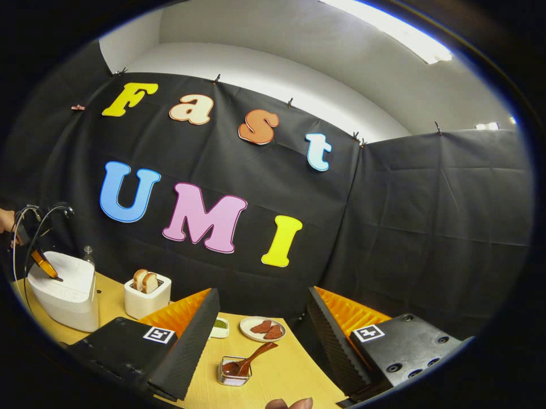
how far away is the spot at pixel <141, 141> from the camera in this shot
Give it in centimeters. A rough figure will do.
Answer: 70cm.
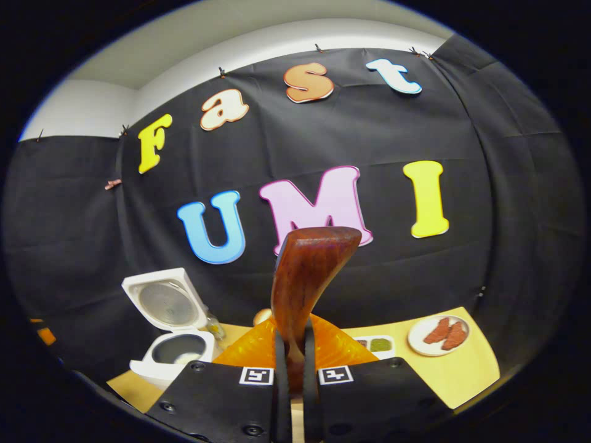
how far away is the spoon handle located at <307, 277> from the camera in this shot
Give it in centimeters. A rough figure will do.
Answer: 8cm.
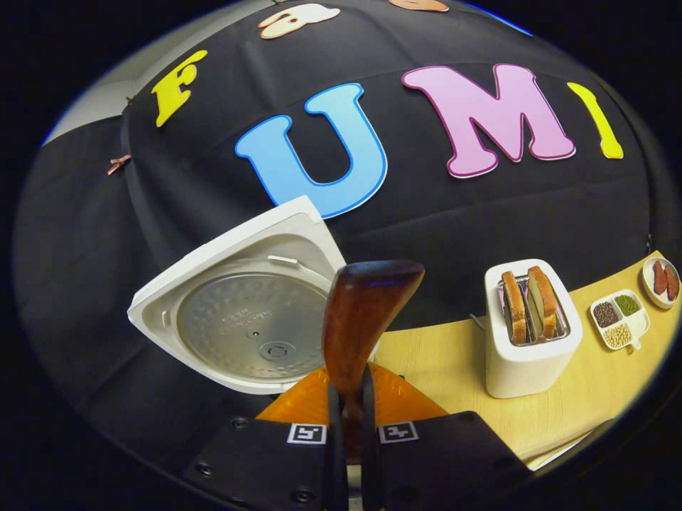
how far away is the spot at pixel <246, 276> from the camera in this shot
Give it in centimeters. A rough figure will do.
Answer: 18cm.
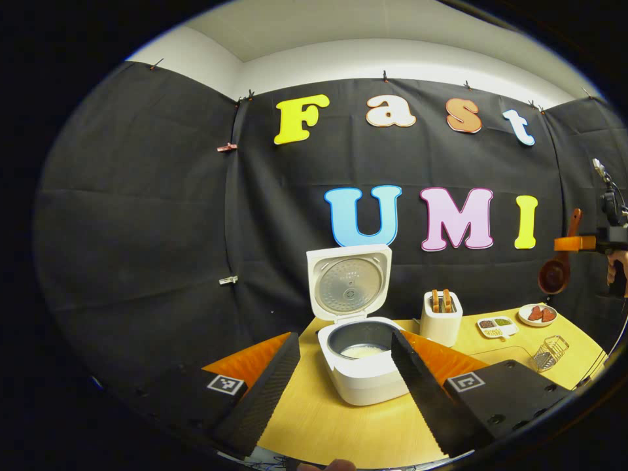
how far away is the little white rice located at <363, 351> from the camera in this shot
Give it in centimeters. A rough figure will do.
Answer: 52cm.
